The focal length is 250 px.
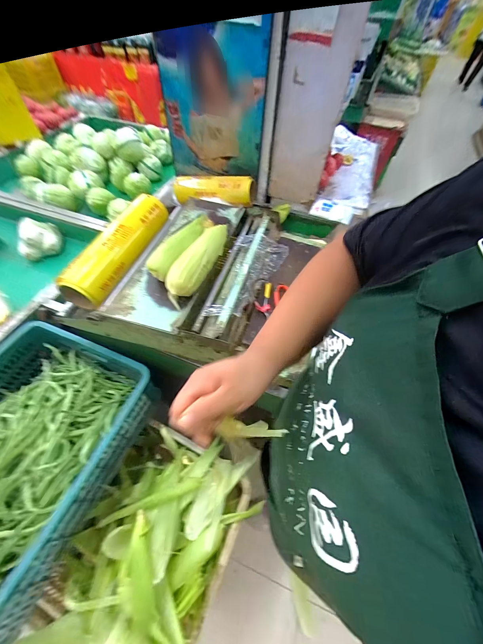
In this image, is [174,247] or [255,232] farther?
[255,232]

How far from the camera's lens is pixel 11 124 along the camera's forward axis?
1062 millimetres

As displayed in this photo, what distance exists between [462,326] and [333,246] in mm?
220

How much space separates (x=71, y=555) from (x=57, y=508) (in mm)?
136

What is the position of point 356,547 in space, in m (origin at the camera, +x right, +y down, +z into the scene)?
(0.076, 0.149, 0.167)

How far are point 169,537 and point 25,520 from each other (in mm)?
285

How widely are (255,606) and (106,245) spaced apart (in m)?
1.346

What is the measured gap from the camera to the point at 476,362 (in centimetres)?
16.2

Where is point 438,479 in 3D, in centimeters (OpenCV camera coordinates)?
(11.1, 8.9, 14.3)

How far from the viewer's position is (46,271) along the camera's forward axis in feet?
3.235

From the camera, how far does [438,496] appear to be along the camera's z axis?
0.140 meters

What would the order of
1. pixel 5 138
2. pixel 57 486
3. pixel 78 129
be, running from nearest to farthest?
1. pixel 57 486
2. pixel 5 138
3. pixel 78 129

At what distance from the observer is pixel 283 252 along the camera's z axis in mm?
701

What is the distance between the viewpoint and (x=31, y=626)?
495mm

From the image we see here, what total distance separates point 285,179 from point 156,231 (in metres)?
0.604

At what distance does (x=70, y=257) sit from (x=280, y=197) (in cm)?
89.4

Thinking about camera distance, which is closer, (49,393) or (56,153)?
(49,393)

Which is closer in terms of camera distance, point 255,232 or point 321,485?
point 321,485

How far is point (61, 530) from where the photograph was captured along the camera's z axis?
51.5cm

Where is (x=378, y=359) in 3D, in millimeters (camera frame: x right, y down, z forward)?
(112, 31, 206)

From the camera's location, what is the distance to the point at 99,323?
0.558 m

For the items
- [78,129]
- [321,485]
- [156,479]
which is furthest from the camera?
[78,129]

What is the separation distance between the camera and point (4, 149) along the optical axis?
1119 mm
